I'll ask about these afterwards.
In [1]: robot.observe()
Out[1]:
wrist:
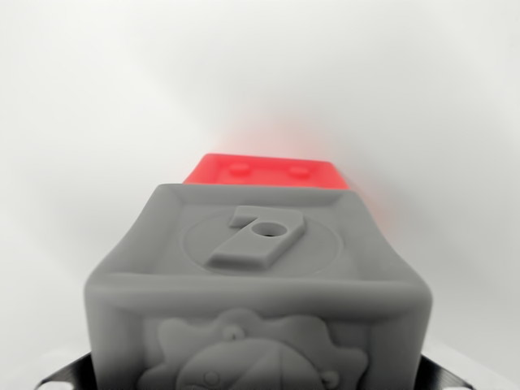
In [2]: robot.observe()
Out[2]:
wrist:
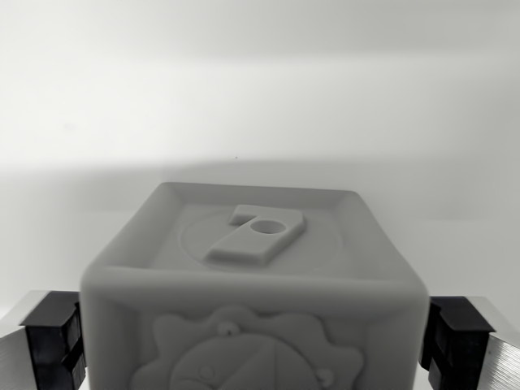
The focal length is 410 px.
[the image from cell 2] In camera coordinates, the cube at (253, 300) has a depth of 7 centimetres.
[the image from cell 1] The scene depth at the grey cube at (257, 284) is 7 centimetres.
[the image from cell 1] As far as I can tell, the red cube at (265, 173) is 16 centimetres from the camera.
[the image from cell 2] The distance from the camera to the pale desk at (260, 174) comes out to 11 centimetres.
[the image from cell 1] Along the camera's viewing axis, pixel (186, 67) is 16 centimetres out.
